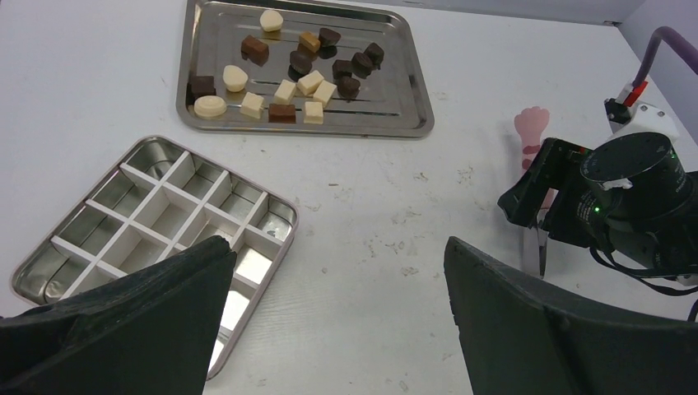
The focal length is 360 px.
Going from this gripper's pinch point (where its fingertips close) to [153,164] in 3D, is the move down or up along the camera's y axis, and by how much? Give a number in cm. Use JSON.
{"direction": "up", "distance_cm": 5.7}

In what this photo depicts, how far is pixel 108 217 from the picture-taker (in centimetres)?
34.8

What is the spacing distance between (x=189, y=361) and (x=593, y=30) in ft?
3.139

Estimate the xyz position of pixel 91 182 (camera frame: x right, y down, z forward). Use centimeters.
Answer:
(-27.8, -2.2, 38.3)

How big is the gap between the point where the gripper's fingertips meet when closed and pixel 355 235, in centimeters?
27.8

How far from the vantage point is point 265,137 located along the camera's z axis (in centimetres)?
45.5

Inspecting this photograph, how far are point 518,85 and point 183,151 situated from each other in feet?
1.805

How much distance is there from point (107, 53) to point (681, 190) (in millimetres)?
615

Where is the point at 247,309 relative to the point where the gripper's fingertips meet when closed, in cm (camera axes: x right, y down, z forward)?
(-8.4, 7.9, 16.8)

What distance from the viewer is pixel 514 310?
0.085 m

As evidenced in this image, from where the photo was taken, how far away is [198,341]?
116 mm

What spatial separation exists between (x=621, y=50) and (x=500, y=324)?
91.1cm

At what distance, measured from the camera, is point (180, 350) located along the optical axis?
10.3 centimetres

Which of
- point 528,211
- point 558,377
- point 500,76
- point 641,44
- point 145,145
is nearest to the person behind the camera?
point 558,377

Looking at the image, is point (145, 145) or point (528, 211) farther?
point (528, 211)

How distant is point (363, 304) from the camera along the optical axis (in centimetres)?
39.2

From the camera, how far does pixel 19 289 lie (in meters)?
0.286

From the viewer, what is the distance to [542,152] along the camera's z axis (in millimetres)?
371

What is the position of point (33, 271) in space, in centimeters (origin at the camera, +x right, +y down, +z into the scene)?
(-26.9, 5.9, 30.1)

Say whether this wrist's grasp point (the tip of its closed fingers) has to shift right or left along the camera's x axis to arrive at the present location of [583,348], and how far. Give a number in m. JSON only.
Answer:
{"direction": "right", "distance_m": 0.046}

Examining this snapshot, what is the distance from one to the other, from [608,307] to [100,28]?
1.993 feet

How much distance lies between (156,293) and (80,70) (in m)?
0.485

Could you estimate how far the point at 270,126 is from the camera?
454 mm

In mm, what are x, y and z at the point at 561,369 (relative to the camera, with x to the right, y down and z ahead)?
(41, 32, 66)

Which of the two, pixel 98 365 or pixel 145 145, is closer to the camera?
pixel 98 365

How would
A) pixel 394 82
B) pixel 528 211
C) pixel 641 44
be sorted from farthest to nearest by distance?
pixel 641 44
pixel 394 82
pixel 528 211

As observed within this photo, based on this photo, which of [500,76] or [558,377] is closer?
[558,377]
